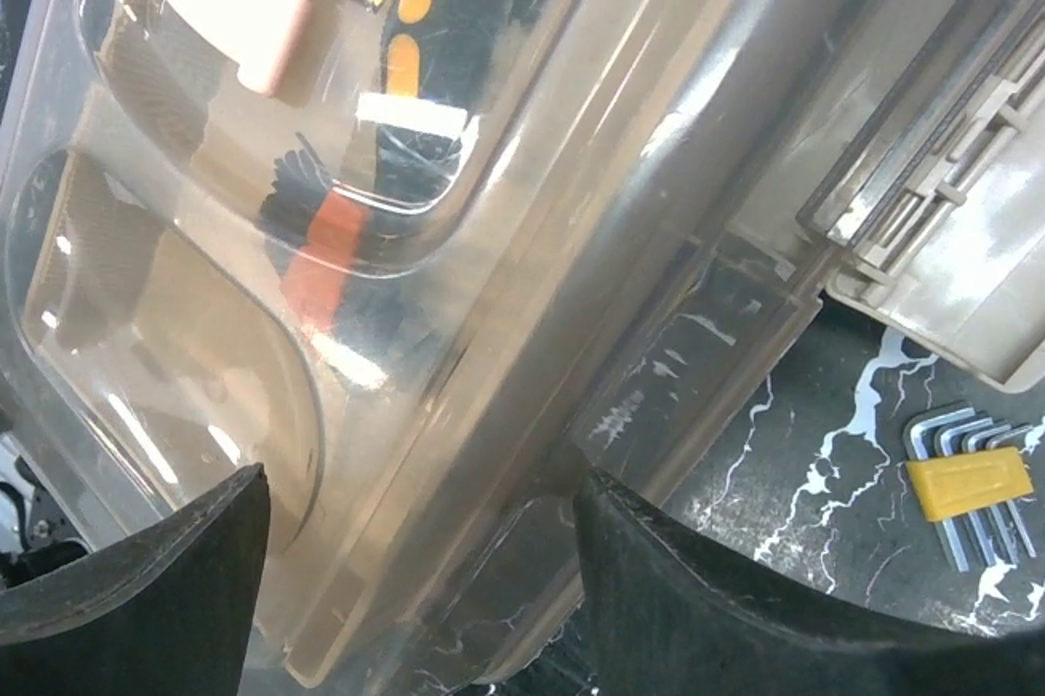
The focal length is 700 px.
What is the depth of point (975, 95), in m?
0.16
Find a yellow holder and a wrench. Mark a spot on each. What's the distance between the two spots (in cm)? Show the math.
Yellow holder: at (964, 484), depth ≈ 24.8 cm
Wrench: at (935, 420), depth ≈ 25.3 cm
Gap across the image ≈ 2.4 cm
Depth gap = 25.3 - 24.8 = 0.5 cm
Straight-line distance = √(gap across the image² + depth gap²) = √(2.4² + 0.5²) = 2.5 cm
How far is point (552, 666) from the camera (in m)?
0.35
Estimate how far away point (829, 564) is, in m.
0.28
